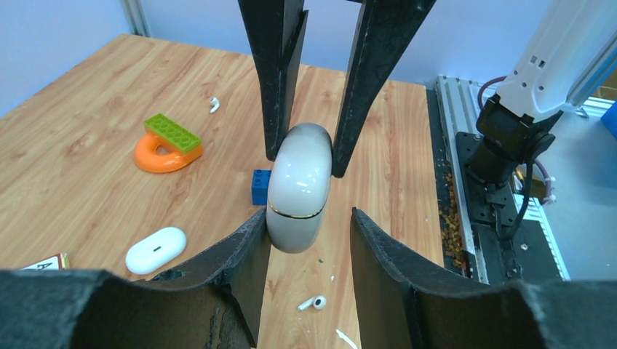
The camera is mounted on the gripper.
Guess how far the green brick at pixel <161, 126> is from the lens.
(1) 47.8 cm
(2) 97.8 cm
(1)
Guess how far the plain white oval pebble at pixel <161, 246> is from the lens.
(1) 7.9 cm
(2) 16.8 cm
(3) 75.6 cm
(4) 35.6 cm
(4)
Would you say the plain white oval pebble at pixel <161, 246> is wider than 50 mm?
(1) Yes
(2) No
(2)
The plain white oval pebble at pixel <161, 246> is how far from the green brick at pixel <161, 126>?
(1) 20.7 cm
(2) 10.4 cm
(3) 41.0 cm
(1)
